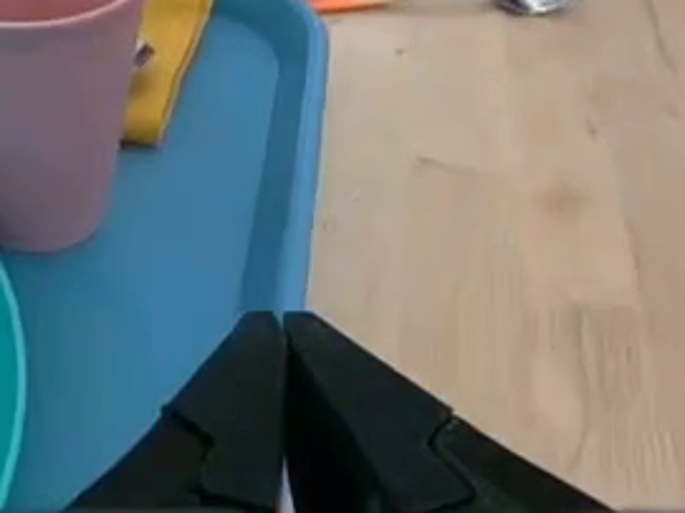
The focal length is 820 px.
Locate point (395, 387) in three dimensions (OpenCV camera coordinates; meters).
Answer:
(0.005, 0.013, 0.082)

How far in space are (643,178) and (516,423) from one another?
0.166m

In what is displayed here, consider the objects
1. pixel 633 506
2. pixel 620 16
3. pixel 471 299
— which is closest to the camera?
pixel 633 506

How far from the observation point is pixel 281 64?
0.405m

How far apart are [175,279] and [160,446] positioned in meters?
0.239

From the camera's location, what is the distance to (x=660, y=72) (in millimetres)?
483

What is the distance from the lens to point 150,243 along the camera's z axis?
1.018ft

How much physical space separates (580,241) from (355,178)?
0.098 metres

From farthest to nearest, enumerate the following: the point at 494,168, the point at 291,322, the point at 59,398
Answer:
the point at 494,168, the point at 59,398, the point at 291,322

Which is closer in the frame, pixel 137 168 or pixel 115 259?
pixel 115 259

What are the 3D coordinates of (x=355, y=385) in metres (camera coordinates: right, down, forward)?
(0.001, 0.012, 0.082)

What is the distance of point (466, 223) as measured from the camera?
362 mm

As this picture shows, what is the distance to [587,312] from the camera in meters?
0.342

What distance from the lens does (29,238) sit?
286 millimetres

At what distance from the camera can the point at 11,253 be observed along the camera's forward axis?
29.2 cm

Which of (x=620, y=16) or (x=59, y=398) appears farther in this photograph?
(x=620, y=16)

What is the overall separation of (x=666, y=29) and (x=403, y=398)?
49.6 cm

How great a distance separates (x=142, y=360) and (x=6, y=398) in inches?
2.33

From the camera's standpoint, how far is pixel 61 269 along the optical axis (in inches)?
11.54

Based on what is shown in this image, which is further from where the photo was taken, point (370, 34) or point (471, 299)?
point (370, 34)

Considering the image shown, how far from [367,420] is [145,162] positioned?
0.935 feet

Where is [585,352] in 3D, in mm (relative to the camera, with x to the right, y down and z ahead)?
(87, 35, 328)

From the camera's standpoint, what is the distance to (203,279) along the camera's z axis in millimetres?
304
